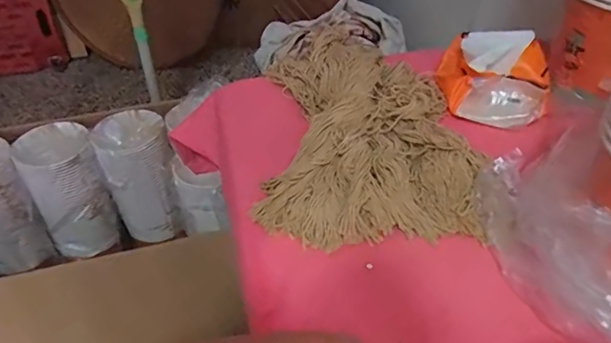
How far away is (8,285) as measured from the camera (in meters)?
0.809

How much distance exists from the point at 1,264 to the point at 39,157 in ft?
0.904

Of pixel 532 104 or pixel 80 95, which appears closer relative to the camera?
pixel 532 104

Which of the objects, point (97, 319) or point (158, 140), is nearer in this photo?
point (97, 319)

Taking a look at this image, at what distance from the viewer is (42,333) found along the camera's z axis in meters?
0.870

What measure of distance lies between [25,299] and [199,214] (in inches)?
13.48

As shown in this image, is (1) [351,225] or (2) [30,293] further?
(2) [30,293]

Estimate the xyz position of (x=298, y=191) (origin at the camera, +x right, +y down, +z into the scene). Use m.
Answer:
(-0.007, 0.020, 0.473)

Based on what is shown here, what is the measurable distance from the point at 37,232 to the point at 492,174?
41.68 inches

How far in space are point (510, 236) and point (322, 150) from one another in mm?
193

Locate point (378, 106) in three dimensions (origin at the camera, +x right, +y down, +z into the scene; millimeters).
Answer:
(83, -73, 542)

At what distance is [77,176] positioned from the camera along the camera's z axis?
1.082 metres

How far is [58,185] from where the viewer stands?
1.083 meters

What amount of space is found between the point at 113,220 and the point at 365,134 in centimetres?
88.5

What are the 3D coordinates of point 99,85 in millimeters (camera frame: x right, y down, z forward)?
(-934, -392, 2166)

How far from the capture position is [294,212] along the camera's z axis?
0.465m

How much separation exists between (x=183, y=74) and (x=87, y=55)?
0.513 m

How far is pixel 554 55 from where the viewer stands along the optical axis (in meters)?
0.631

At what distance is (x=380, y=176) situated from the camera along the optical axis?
1.515ft

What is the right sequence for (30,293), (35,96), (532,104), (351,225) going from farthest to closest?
(35,96)
(30,293)
(532,104)
(351,225)

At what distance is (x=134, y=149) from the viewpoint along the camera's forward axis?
108.7 centimetres

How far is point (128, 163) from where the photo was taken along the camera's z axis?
1.100m

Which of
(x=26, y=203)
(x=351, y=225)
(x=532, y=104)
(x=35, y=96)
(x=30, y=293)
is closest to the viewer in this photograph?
(x=351, y=225)
